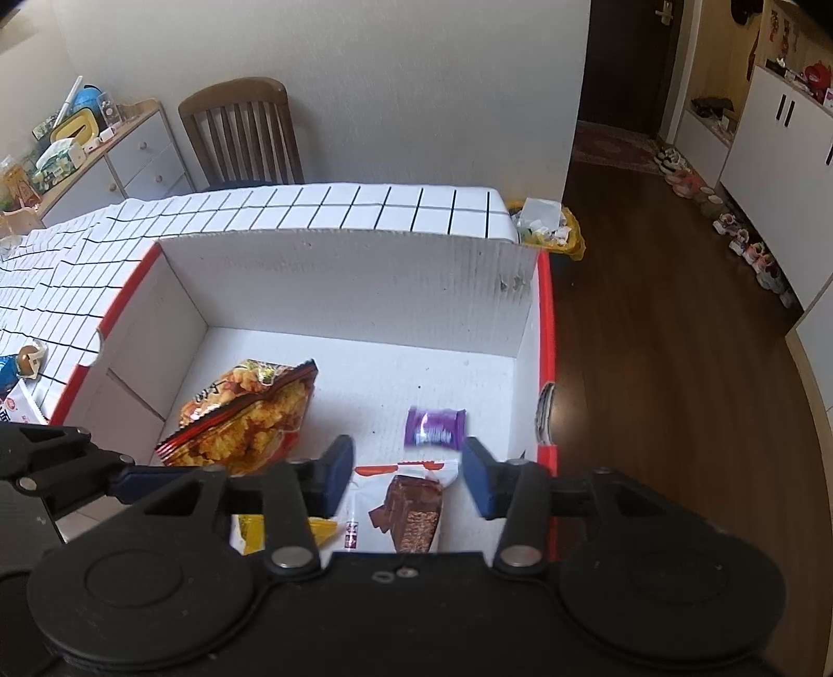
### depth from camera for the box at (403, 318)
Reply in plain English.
Close to 26.9 cm.

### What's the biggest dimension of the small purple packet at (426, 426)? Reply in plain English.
That's around 3.9 cm.

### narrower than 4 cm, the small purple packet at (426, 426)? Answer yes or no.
yes

